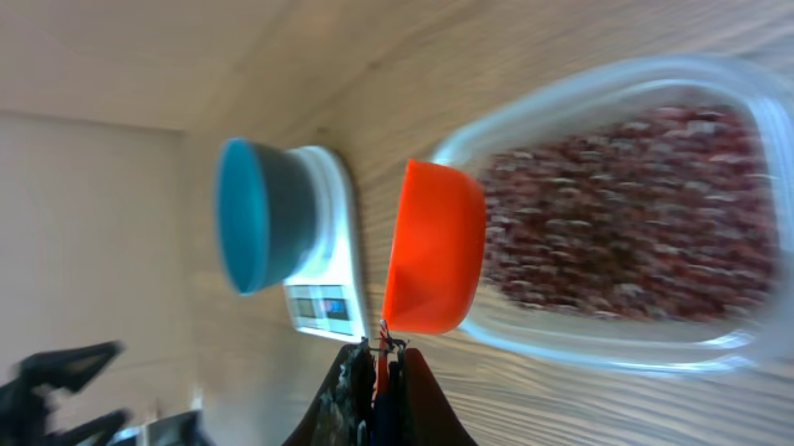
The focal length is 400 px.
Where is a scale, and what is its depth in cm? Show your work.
Location: (324, 289)
Edges: (309, 146), (329, 337)
Apparent span = √((329 - 309)² + (337 - 146)²) = 192 px
Real span ≈ 21.6 cm
Distance from the camera = focal length · real span / apparent span = 400 · 21.6 / 192 = 45.0 cm
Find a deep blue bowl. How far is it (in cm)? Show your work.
Location: (266, 217)
Edges: (266, 146), (266, 286)
Apparent span = 286 - 146 = 140 px
Real span ≈ 13.7 cm
Distance from the camera = focal length · real span / apparent span = 400 · 13.7 / 140 = 39.1 cm
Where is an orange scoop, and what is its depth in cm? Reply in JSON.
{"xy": [439, 228], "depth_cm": 12.2}
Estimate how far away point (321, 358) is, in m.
0.51
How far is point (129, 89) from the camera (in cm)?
79.8
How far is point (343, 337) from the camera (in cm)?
43.7
